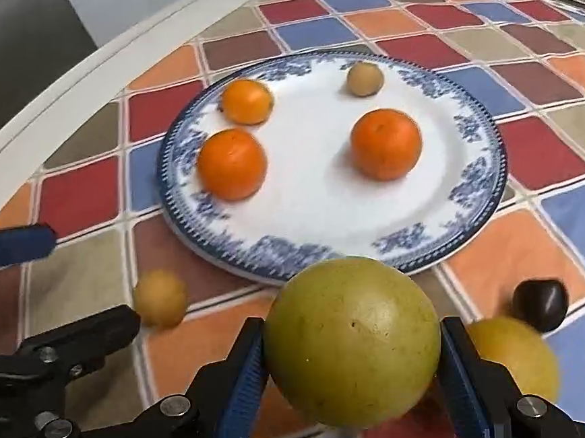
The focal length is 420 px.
What's the grasp width for the green fruit @ column 352, row 342?
A: 44 mm B: 70 mm

A: 44 mm

Depth of the green fruit @ column 352, row 342 from the viewer?
A: 412 mm B: 192 mm C: 90 mm D: 882 mm

C: 90 mm

